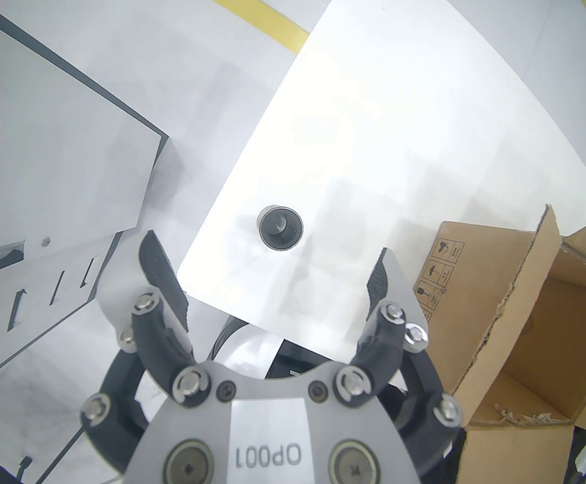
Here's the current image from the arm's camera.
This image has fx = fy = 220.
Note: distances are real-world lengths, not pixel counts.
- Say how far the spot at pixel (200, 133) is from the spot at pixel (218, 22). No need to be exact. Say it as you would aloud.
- forty-one centimetres
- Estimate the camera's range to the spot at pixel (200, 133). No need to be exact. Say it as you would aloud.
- eighty-three centimetres
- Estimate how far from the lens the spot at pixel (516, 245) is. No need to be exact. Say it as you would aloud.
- twenty-three centimetres
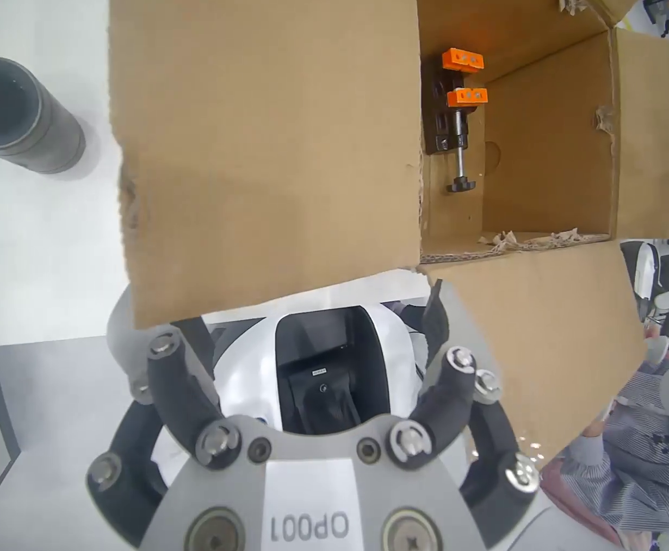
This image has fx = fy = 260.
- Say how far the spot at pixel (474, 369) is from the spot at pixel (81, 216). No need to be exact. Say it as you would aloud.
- twenty-seven centimetres
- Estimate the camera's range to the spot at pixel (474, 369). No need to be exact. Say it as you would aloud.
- nine centimetres
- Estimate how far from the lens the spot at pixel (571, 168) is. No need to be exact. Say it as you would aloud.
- thirty centimetres
